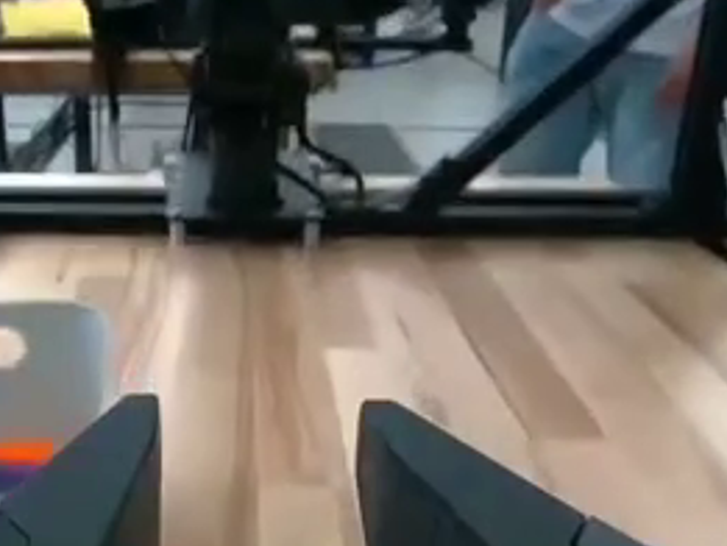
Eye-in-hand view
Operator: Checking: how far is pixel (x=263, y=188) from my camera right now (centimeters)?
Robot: It's 72.3 centimeters away.
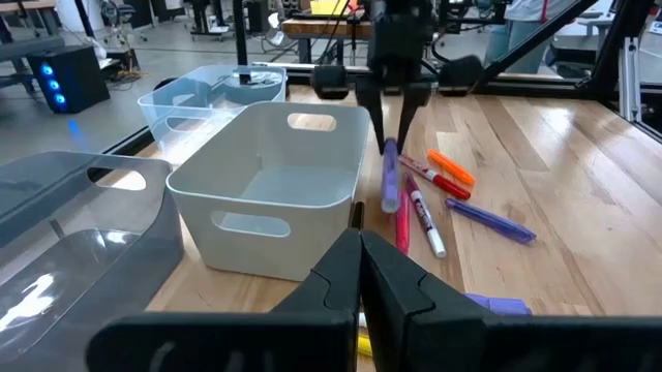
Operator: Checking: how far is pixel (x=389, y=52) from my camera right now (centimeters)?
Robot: It's 34.3 centimeters away.
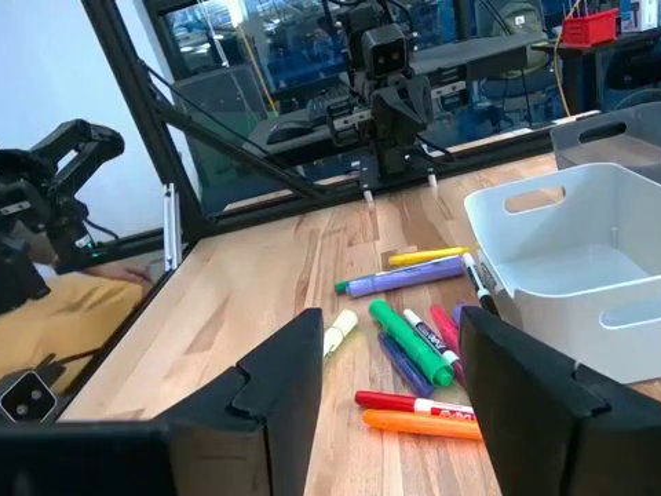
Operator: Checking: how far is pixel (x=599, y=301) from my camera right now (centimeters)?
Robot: It's 23.6 centimeters away.
